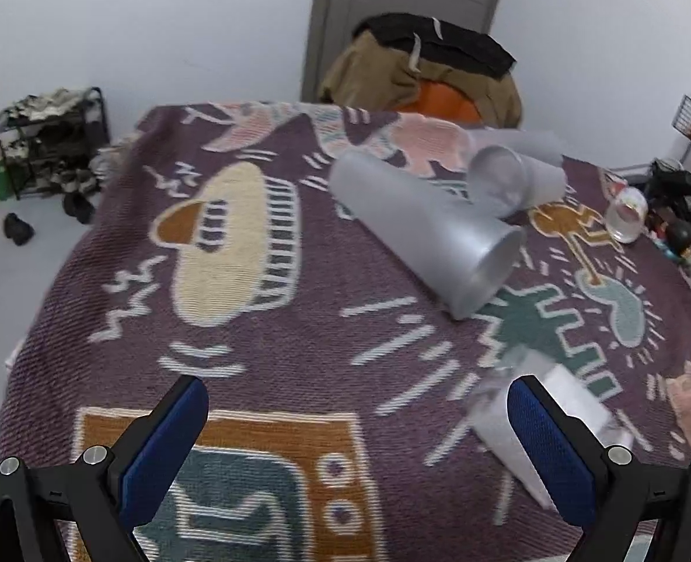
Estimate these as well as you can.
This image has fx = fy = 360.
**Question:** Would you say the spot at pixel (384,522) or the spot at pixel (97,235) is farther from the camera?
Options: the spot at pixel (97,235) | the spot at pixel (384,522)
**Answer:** the spot at pixel (97,235)

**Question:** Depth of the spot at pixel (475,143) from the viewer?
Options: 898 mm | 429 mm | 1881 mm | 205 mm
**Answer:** 429 mm

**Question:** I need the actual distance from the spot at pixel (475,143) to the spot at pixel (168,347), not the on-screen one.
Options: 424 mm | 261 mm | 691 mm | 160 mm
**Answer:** 424 mm

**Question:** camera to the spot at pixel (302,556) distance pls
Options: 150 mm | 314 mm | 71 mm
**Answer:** 150 mm

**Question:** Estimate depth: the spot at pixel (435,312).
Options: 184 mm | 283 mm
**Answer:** 283 mm

